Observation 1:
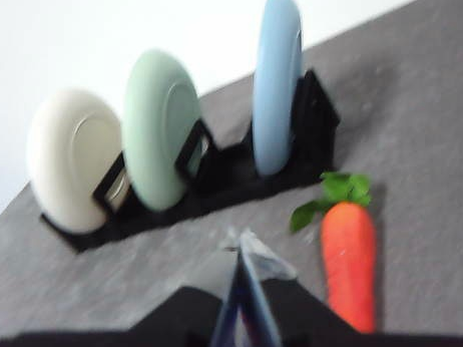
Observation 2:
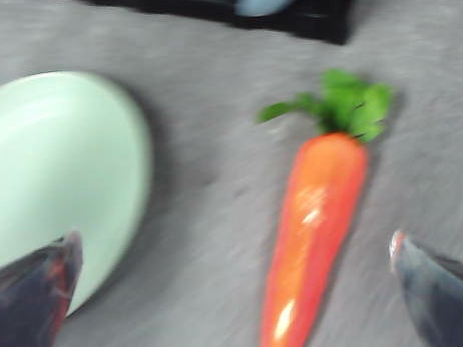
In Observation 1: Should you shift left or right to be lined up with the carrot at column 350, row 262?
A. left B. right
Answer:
B
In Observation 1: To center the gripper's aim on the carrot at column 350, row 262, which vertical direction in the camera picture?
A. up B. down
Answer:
B
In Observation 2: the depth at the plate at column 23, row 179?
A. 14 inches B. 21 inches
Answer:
A
